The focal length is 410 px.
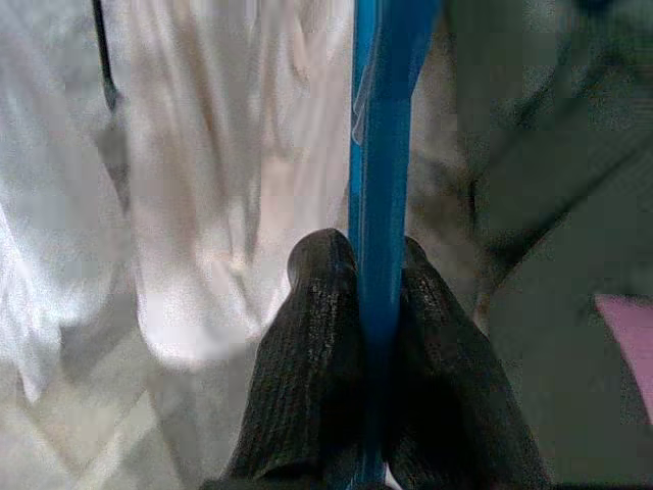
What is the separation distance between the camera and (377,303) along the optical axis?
0.212 feet

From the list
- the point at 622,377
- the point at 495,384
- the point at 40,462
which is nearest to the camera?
the point at 495,384

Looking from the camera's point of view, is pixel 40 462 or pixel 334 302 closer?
pixel 334 302

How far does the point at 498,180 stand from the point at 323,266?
0.946 m

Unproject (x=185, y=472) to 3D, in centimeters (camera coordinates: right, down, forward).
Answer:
(-23.1, 37.5, 67.8)

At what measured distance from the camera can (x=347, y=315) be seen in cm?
6.4

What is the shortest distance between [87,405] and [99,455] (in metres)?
0.082

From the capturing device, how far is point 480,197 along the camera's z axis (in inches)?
39.22

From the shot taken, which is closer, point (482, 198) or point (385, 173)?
point (385, 173)

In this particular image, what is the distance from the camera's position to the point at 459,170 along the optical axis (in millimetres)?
1026

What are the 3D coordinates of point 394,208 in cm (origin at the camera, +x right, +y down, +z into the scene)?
(1.0, -0.5, 6.1)

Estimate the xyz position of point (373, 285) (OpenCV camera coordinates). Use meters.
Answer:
(0.007, 0.007, 0.064)

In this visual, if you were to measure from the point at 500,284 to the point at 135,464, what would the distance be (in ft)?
2.534

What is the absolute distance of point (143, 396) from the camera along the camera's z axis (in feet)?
2.342

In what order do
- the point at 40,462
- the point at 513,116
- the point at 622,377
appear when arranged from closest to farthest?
the point at 622,377 < the point at 40,462 < the point at 513,116

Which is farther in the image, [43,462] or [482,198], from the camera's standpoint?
[482,198]

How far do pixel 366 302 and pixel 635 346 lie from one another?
0.494 m

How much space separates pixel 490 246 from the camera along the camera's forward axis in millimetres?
937

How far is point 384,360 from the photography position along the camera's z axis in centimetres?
6.6

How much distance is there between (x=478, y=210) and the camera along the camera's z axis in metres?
0.977

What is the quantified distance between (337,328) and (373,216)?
1.7 cm

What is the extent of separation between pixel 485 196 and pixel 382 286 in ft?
3.307

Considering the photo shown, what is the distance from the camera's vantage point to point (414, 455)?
0.062m
